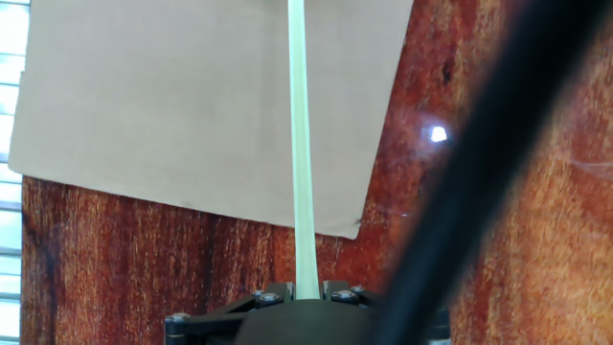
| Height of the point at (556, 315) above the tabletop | 0 millimetres |
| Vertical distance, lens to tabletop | 359 millimetres |
